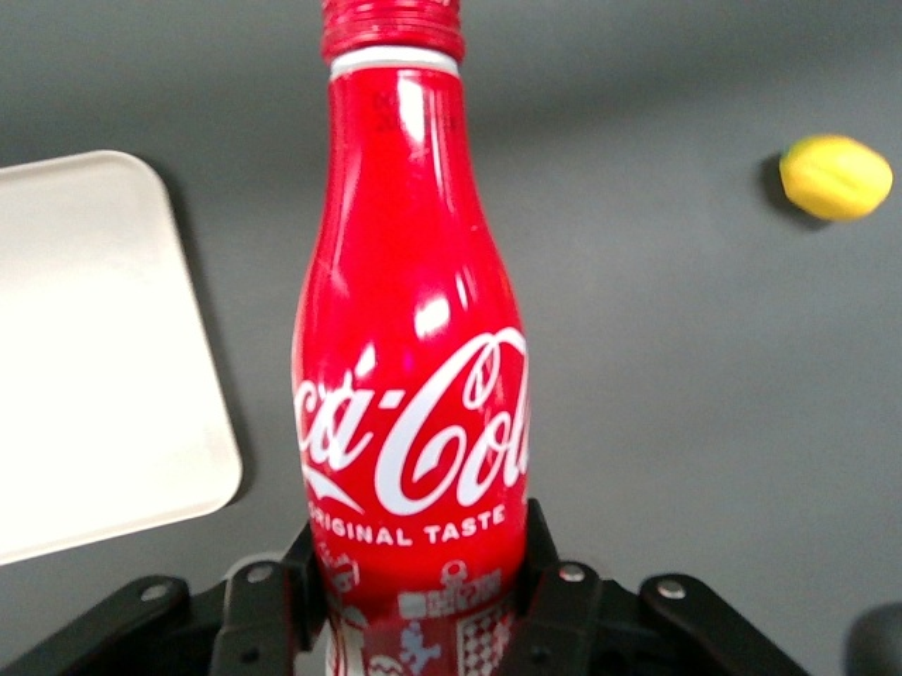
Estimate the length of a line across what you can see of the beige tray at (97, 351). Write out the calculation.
Actual size ≈ 27.6 cm
Edge pixels: (57, 160), (124, 534)
Apparent size = √((124 − 57)² + (534 − 160)²) = 380 px
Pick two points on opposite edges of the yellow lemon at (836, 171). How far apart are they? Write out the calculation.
Actual size ≈ 6.5 cm
Edge pixels: (836, 135), (836, 221)
Apparent size = 221 − 135 = 86 px
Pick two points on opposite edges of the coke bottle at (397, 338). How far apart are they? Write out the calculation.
Actual size ≈ 4.6 cm
Edge pixels: (295, 338), (524, 338)
Apparent size = 524 − 295 = 229 px
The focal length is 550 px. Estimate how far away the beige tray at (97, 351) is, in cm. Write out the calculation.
Depth = focal length × actual size / apparent size = 550 × 27.6 / 380 = 39.9 cm
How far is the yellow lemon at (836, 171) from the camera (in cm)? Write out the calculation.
Depth = focal length × actual size / apparent size = 550 × 6.5 / 86 = 41.6 cm
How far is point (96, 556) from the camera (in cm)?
40.6
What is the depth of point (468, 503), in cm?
10.5
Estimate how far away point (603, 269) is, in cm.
43.3
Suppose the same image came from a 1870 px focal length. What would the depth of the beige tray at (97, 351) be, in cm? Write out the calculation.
Depth = focal length × actual size / apparent size = 1870 × 27.6 / 380 = 135.8 cm
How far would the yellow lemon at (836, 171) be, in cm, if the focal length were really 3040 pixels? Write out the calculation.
Depth = focal length × actual size / apparent size = 3040 × 6.5 / 86 = 229.8 cm
